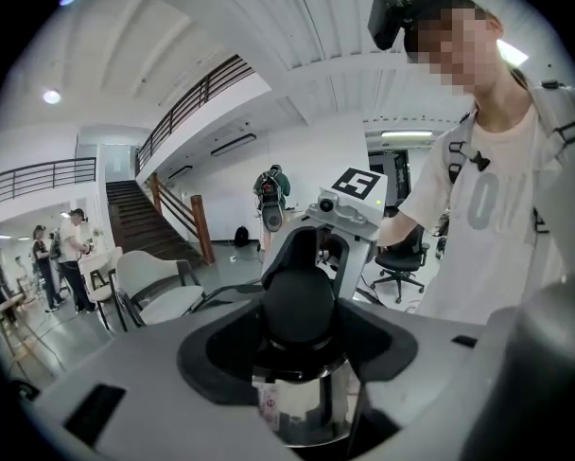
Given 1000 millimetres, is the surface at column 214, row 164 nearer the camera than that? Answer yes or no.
No
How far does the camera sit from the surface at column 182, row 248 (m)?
~2.519 metres
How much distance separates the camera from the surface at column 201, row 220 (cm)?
~238.1 centimetres
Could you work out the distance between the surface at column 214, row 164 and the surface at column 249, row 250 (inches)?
~99.4 inches
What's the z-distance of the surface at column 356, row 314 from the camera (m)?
~0.067 metres
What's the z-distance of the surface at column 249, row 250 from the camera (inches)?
~121.9 inches
